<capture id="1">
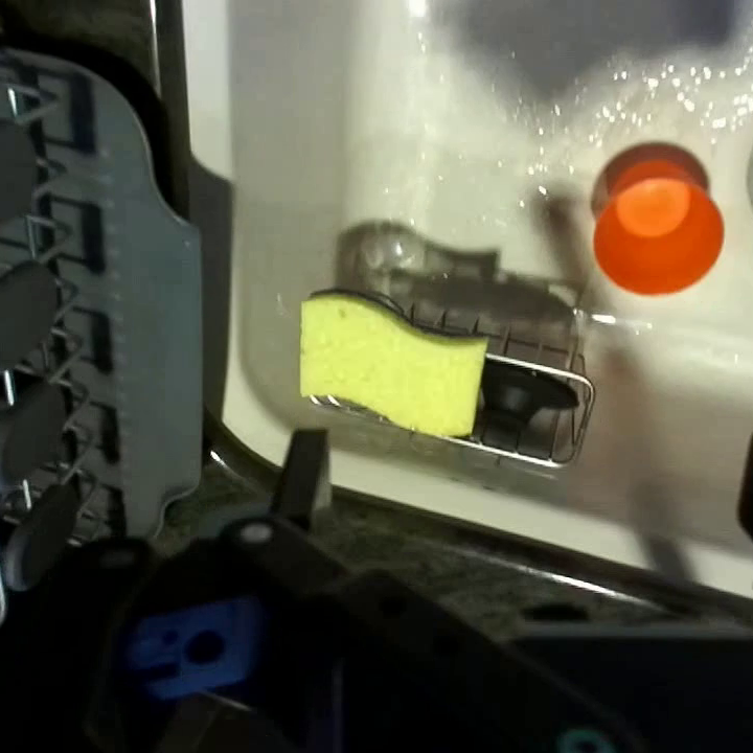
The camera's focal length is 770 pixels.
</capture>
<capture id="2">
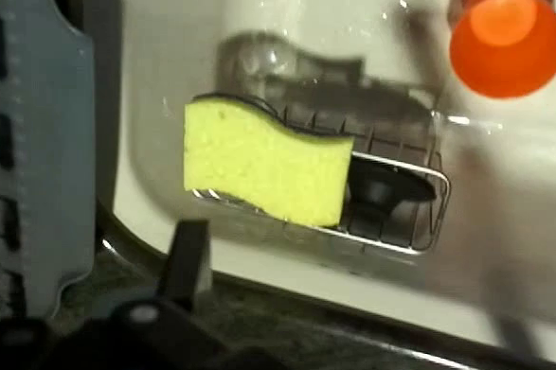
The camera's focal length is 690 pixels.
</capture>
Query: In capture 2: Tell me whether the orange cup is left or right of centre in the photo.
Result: right
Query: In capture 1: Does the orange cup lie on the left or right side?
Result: right
